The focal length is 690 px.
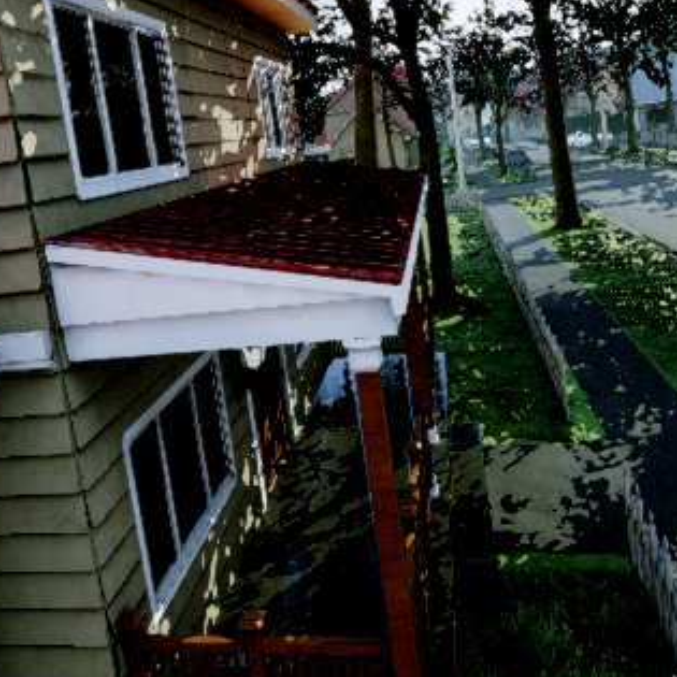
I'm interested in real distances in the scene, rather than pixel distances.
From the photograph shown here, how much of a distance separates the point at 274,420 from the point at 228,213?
3.97 meters

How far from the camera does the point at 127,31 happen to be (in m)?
5.14

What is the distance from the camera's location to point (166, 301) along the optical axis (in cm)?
389

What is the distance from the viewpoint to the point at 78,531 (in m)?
4.36

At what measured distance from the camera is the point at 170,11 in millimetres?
5921

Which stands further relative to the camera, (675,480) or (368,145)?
(368,145)

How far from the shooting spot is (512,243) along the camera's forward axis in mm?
23018

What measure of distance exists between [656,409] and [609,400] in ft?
2.17

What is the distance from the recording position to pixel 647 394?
10.6 metres

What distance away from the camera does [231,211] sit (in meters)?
5.47

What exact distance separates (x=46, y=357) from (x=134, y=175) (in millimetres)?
1760

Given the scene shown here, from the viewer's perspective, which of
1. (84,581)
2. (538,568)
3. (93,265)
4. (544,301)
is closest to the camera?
(93,265)

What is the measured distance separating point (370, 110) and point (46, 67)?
27.6 metres

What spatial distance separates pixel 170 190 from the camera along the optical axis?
5.73 meters

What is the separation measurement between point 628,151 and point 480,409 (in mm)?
47946

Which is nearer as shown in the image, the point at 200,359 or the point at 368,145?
the point at 200,359

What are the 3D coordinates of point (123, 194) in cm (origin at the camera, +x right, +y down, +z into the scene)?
(-159, -108, 489)

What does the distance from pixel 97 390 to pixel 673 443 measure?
7.46m

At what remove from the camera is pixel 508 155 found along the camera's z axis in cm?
5189

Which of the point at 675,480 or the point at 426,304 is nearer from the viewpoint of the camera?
the point at 675,480

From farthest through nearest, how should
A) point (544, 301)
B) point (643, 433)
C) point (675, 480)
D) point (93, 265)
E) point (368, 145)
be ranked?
1. point (368, 145)
2. point (544, 301)
3. point (643, 433)
4. point (675, 480)
5. point (93, 265)

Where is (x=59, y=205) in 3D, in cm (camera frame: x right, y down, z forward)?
(-172, -83, 406)

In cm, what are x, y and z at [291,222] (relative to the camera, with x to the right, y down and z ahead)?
(-37, -92, 520)
